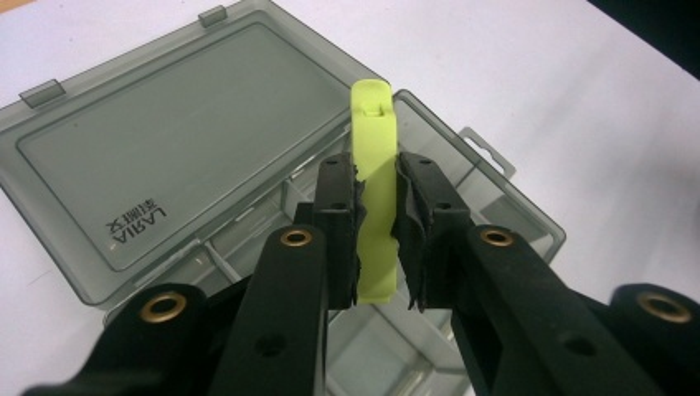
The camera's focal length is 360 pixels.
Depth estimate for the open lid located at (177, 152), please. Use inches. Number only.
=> 8.2
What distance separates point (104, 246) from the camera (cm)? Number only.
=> 17.0
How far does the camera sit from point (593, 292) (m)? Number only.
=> 0.236
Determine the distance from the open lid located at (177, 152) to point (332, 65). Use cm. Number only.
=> 11.6
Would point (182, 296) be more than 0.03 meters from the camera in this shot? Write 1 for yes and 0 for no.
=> 1
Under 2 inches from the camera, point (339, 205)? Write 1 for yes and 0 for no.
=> 0
